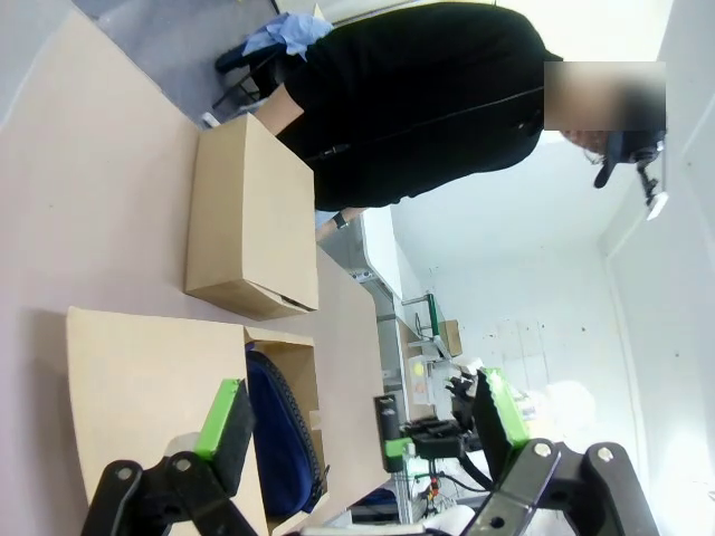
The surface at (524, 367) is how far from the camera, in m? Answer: 3.36
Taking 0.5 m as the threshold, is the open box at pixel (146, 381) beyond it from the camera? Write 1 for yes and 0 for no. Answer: 0
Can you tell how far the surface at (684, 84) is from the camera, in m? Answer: 1.93
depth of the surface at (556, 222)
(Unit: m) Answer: 3.47
